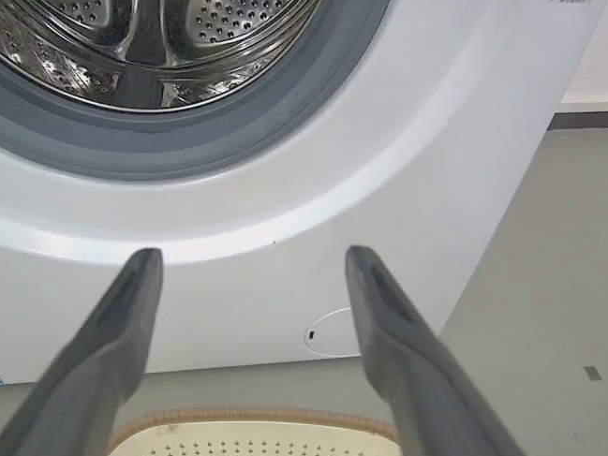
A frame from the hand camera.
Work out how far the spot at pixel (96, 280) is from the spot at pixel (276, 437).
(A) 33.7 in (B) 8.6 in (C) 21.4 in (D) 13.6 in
B
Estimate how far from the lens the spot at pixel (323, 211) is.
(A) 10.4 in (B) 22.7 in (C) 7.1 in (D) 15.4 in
D
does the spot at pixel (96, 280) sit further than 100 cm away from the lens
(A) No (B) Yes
A
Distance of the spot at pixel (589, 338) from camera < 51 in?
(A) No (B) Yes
B
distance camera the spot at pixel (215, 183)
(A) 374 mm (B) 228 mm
A
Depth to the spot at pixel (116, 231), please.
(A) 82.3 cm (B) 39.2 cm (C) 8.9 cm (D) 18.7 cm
B
